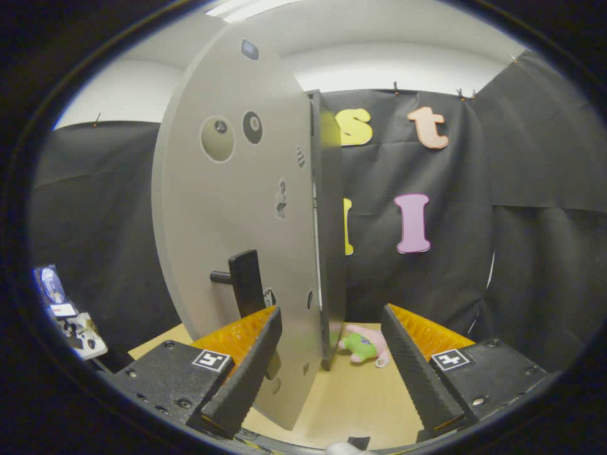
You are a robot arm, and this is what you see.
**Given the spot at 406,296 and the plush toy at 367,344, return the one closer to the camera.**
The plush toy at 367,344

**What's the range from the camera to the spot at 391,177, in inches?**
Approx. 32.1 in

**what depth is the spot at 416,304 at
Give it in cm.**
Approx. 81.8 cm

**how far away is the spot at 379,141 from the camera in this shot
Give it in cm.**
Approx. 81.9 cm

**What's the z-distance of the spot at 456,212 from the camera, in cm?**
Approx. 71.4 cm

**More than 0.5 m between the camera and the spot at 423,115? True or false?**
True

